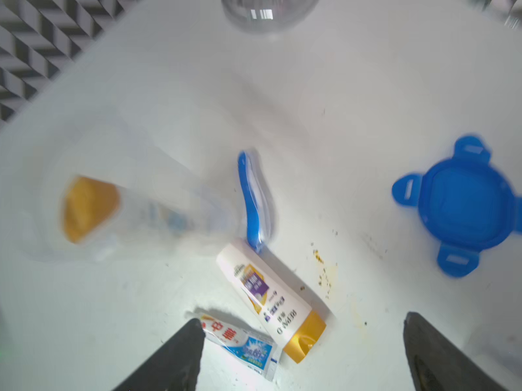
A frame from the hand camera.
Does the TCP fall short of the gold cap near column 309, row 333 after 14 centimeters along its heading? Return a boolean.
false
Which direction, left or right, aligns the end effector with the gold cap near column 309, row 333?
right
